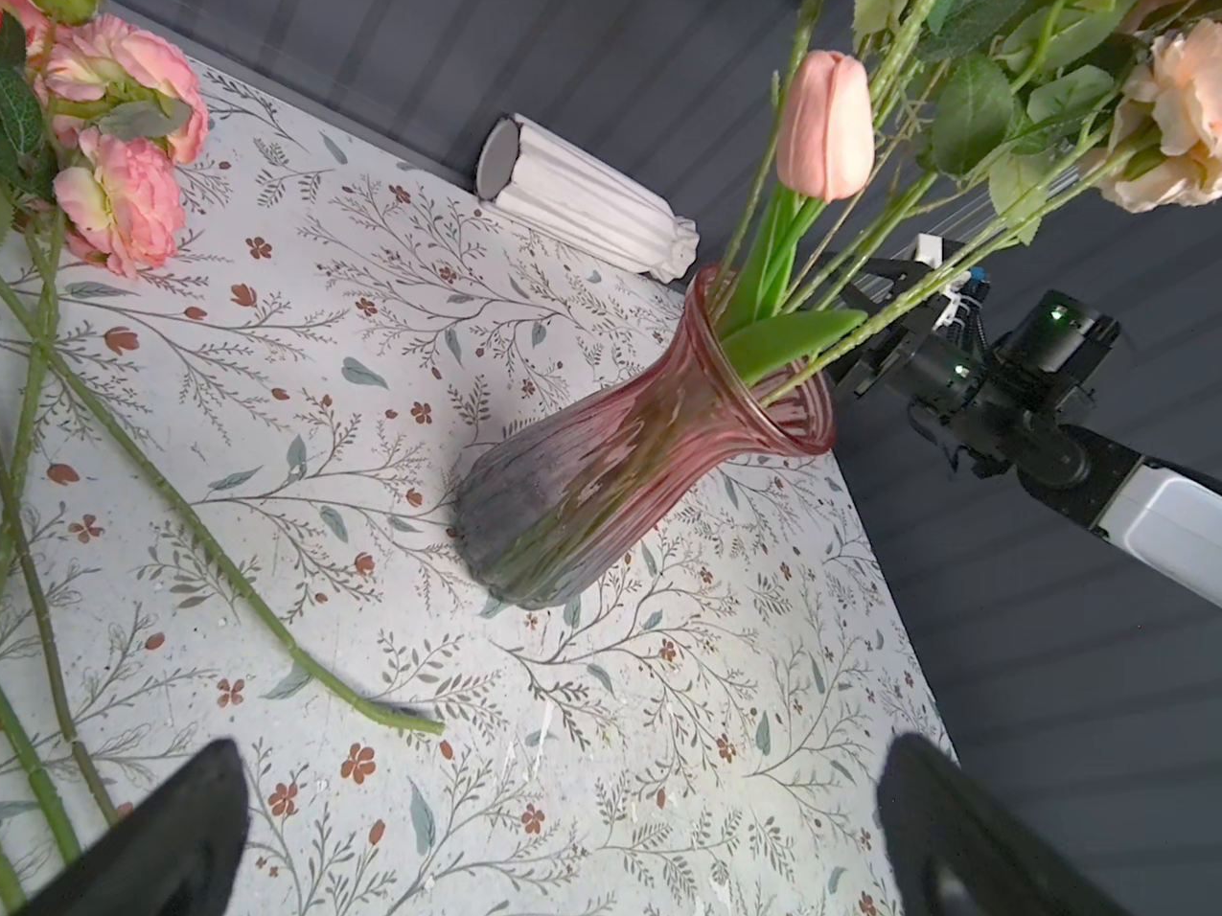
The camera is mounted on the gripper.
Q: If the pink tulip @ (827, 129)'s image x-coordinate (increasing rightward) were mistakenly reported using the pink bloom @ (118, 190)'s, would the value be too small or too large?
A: Too small
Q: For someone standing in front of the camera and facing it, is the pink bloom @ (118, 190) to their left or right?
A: Right
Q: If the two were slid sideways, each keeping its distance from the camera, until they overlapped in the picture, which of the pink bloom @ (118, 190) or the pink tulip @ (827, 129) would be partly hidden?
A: The pink bloom
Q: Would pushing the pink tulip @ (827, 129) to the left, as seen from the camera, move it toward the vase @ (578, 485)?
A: Yes
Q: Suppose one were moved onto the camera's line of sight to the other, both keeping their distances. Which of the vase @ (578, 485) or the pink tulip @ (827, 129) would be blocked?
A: The vase
